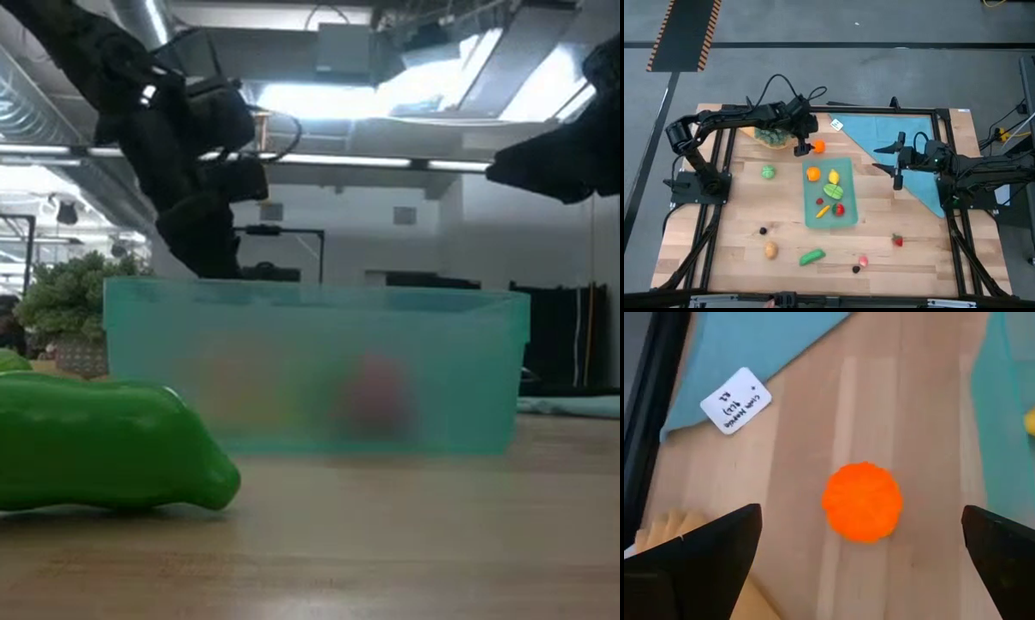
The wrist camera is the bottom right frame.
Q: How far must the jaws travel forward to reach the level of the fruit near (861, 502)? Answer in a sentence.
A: The fruit near (861, 502) lies ahead of the gripper tips, along the gripper axis, by 51 mm.
